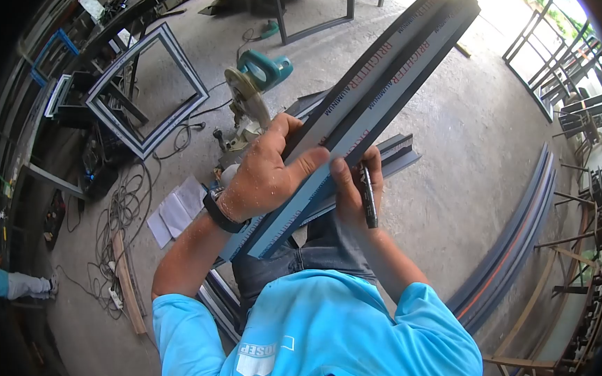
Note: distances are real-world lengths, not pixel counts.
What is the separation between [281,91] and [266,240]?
1012mm

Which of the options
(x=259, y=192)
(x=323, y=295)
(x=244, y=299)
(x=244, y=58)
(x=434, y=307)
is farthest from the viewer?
(x=244, y=58)

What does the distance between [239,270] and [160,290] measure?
0.25 metres

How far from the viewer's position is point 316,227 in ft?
1.72

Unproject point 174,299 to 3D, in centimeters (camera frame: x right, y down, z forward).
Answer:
(-18.8, 16.1, 24.2)

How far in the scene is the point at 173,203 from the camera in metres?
0.92

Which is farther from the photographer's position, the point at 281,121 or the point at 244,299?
the point at 244,299

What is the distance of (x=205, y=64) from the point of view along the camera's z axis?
49.34 inches

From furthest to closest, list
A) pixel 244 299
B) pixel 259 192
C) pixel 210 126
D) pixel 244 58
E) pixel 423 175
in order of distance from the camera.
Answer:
pixel 210 126, pixel 423 175, pixel 244 58, pixel 244 299, pixel 259 192

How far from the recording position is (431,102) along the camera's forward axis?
105.2 cm

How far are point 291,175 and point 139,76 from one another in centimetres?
195.5

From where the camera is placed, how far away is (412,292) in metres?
0.31

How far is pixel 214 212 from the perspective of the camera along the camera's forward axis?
9.39 inches

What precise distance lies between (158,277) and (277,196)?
0.23 meters

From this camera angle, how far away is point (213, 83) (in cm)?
115.2

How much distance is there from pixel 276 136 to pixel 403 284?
326 mm

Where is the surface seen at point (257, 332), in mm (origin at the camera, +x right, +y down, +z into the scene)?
(-66, 212, 259)

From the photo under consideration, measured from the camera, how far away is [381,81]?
22.1 centimetres

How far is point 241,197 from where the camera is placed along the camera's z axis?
231 mm

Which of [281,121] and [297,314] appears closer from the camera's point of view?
[281,121]

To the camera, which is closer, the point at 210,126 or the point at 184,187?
the point at 184,187

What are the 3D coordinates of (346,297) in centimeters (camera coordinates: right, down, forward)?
(8.5, 20.7, 36.2)

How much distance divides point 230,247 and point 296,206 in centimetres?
14.4
